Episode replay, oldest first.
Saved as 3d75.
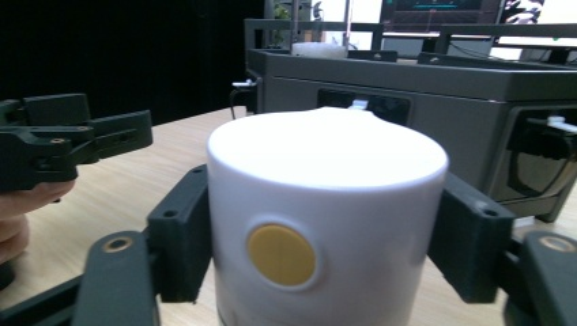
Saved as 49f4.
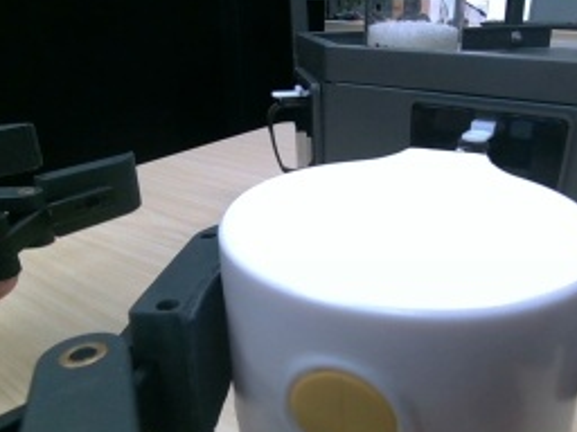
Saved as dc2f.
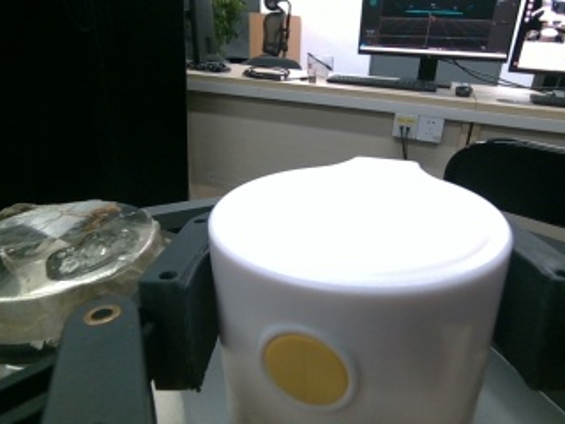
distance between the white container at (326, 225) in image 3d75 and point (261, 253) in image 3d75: 0.017 metres
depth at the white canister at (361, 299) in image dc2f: 0.059 metres
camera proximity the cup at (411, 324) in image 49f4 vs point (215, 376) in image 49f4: the cup at (411, 324) in image 49f4
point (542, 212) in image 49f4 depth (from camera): 0.077 metres
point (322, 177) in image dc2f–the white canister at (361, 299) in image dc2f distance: 0.040 metres
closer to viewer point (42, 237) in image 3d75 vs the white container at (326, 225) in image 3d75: the white container at (326, 225) in image 3d75
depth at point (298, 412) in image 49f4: 0.067 metres
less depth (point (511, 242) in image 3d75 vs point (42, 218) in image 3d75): point (511, 242) in image 3d75
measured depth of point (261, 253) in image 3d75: 0.065 metres
